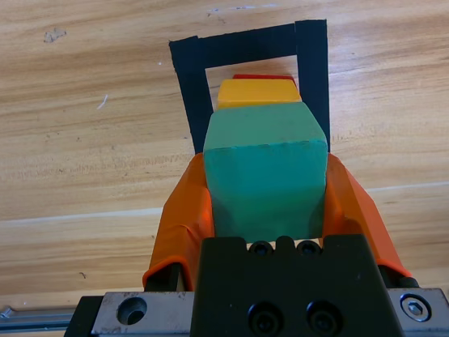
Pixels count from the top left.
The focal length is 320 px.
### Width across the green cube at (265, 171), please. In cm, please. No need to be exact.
Roughly 4 cm.

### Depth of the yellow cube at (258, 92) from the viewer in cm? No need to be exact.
Roughly 16 cm.

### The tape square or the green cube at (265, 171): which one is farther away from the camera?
The tape square.

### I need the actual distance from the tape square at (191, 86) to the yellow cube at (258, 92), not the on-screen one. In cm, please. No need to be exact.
Roughly 8 cm.

